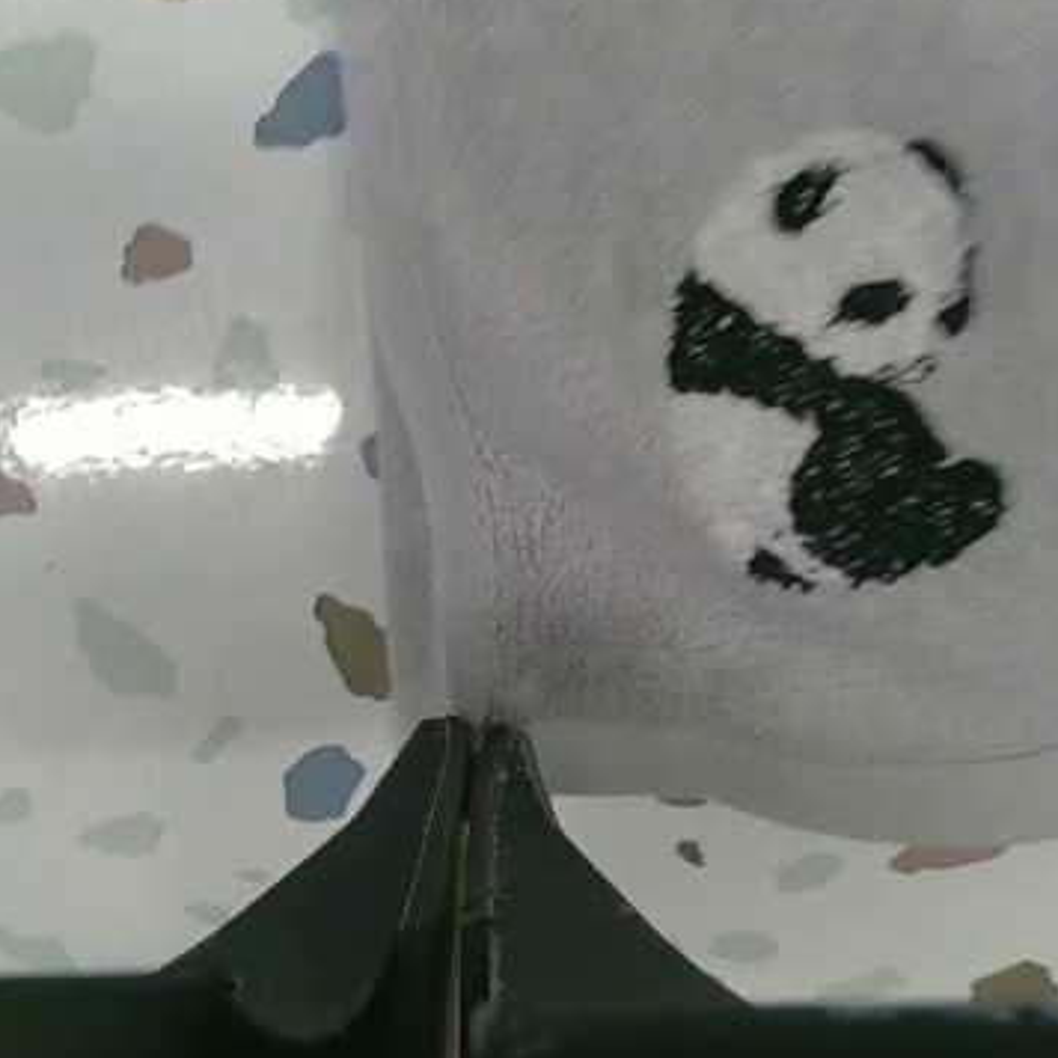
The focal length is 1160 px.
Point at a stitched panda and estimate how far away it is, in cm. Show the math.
Position in the image: (824, 295)
Edges: (798, 144), (852, 584)
Span in the image = √((852 − 798)² + (584 − 144)²) = 443 px
Physical span ≈ 6.2 cm
Distance from the camera = focal length × physical span ÷ span in the image = 1160 × 6.2 ÷ 443 = 16.2 cm
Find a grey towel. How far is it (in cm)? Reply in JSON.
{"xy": [916, 251], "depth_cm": 15.2}
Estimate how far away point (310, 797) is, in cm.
19.0
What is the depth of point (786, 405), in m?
0.16
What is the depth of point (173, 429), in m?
0.17
